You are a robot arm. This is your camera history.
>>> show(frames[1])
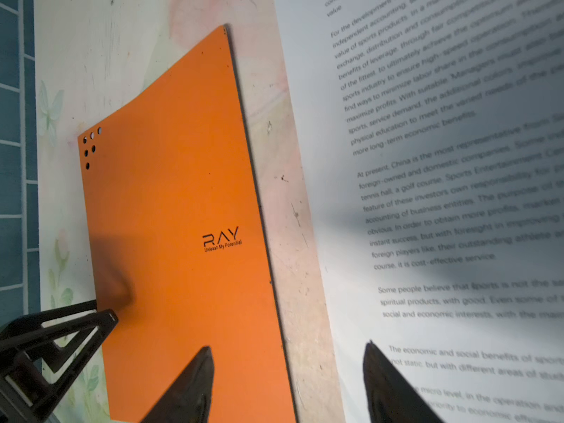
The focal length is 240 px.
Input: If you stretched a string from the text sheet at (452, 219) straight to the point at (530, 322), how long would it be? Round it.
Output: ~5 centimetres
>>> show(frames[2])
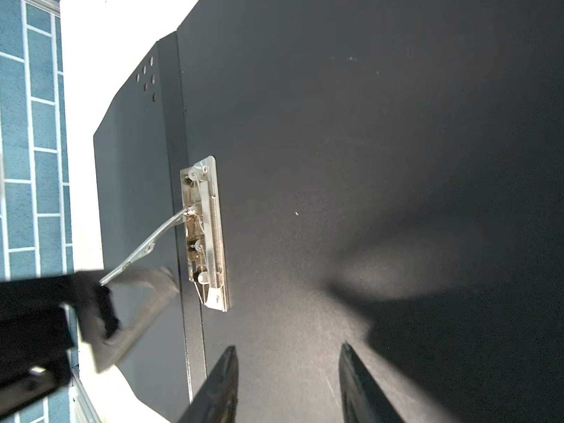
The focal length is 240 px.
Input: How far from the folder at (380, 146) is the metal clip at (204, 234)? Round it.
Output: It comes to 13 centimetres.
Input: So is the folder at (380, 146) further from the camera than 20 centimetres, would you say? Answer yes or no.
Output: No.
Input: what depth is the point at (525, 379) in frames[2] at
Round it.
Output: Close to 7 centimetres.
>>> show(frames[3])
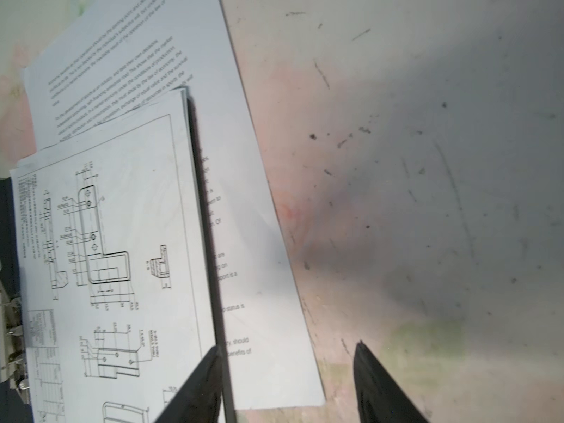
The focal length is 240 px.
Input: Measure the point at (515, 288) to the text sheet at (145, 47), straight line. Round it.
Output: 25 centimetres or so.
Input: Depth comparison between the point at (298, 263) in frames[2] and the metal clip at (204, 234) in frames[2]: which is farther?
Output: It's the metal clip at (204, 234) in frames[2].
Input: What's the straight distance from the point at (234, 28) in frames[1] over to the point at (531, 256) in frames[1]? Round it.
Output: Roughly 23 centimetres in a straight line.
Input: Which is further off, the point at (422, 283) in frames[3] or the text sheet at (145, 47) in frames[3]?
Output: I'd go with the text sheet at (145, 47) in frames[3].
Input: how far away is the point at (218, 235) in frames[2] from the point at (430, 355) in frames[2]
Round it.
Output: Straight line: 13 centimetres.
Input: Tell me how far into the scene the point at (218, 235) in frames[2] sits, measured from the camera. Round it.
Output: Depth: 16 centimetres.
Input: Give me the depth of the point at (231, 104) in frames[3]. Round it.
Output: I'd say 15 centimetres.
